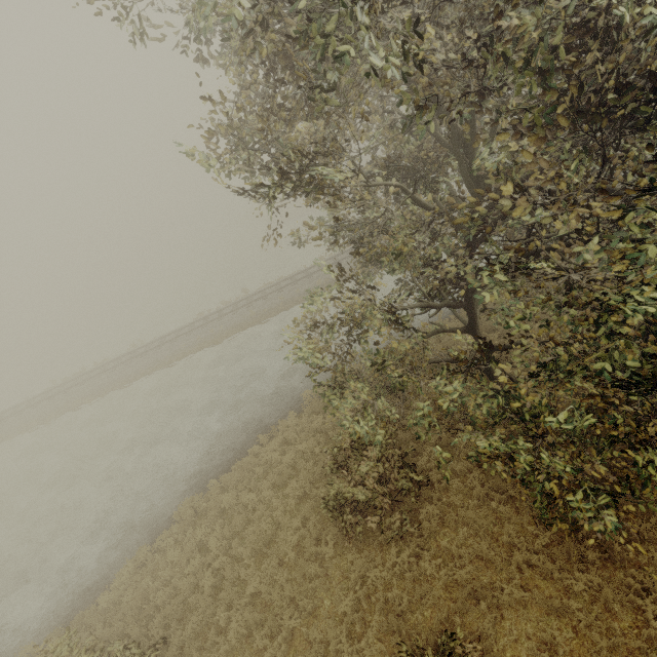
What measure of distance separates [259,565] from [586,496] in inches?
375

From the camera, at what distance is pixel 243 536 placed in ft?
37.8

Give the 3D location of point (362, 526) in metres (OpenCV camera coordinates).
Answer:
(1.07, 6.12, 10.18)

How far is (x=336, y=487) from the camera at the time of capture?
924cm

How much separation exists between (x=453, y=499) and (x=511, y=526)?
5.21ft

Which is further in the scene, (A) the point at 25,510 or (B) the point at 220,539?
(A) the point at 25,510

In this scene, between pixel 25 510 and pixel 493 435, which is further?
pixel 25 510

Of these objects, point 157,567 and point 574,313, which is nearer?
point 574,313

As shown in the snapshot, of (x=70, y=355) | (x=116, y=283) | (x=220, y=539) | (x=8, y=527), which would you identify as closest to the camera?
(x=220, y=539)

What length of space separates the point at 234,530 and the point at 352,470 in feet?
18.5

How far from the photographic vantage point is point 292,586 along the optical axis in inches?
384

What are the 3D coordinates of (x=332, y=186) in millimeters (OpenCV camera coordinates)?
(71, -2820, 6516)

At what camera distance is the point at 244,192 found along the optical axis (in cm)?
621

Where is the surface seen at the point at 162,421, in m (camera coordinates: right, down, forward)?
(-10.21, 5.72, 20.23)

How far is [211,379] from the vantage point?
72.5 ft

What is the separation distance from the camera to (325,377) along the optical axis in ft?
57.4

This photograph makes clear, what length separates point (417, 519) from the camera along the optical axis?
10.0 meters

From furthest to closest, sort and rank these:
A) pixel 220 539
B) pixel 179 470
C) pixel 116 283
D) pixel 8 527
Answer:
pixel 116 283 > pixel 8 527 > pixel 179 470 > pixel 220 539

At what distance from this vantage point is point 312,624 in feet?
29.1
